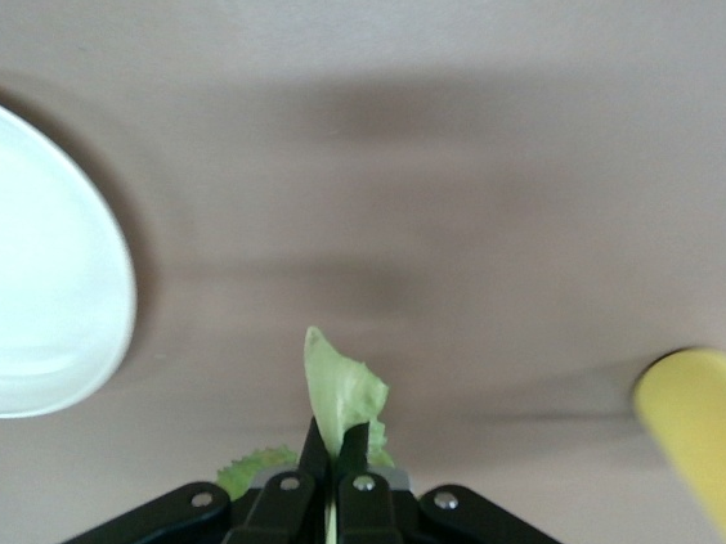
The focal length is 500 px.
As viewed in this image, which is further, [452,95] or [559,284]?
[559,284]

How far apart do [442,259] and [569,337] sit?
95 mm

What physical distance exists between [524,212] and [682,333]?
0.426 ft

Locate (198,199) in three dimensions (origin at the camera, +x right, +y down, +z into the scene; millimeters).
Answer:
(-89, -39, 271)

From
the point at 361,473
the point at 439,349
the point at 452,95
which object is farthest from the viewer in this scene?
the point at 439,349

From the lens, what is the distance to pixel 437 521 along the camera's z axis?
105 mm

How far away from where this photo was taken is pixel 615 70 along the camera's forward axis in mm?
235

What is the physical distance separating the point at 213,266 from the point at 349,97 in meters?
0.123

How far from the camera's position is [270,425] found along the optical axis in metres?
0.336

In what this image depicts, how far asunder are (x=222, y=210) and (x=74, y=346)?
0.429ft

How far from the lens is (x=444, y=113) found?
0.811 feet

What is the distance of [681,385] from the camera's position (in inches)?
10.70

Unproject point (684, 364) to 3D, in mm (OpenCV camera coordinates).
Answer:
(186, 54, 282)

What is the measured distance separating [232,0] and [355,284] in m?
0.157

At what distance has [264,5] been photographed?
23.0 centimetres

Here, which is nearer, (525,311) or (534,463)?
(525,311)

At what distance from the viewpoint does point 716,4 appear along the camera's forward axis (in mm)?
221

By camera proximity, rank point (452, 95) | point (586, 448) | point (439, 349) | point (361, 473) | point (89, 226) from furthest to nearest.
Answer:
point (586, 448) > point (439, 349) > point (89, 226) > point (452, 95) > point (361, 473)

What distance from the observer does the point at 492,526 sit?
101 millimetres

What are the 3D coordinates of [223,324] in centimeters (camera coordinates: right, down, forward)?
(-8.4, 3.2, 30.4)

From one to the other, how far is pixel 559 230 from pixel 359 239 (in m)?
0.110

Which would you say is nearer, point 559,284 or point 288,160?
point 288,160

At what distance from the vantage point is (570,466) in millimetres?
342
